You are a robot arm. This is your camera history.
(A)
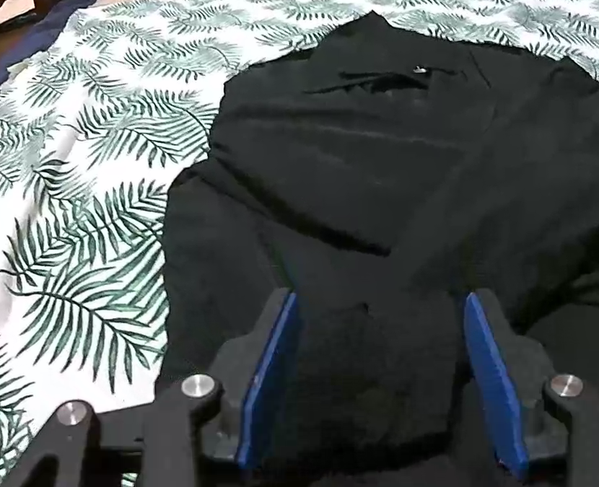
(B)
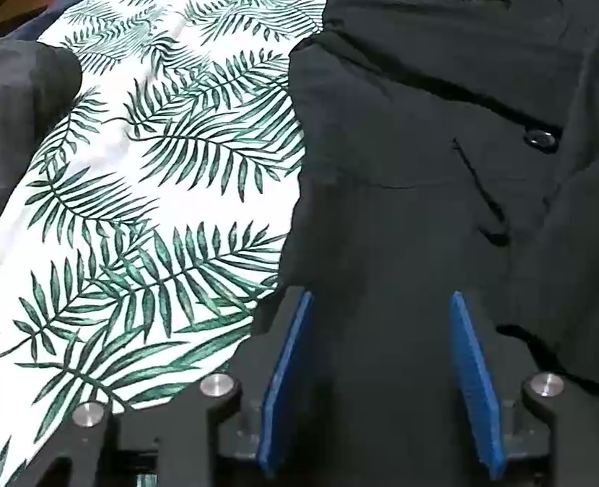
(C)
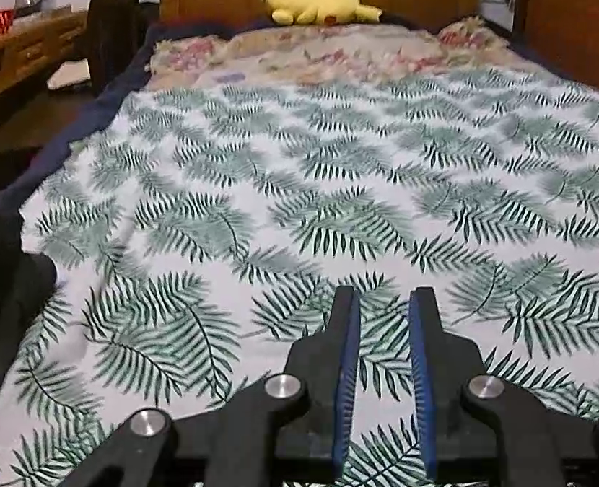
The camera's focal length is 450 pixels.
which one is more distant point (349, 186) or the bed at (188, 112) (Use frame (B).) The bed at (188, 112)
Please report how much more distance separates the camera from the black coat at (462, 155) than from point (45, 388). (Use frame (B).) 6.9 centimeters
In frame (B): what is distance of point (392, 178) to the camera 23.1 centimeters
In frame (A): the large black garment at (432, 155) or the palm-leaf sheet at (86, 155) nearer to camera The large black garment
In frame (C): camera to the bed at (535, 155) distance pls 69.2 centimeters
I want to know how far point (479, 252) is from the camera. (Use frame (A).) 25.4 centimeters
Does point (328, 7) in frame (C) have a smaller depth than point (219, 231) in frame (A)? No
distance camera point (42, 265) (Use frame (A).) 29.1 centimeters
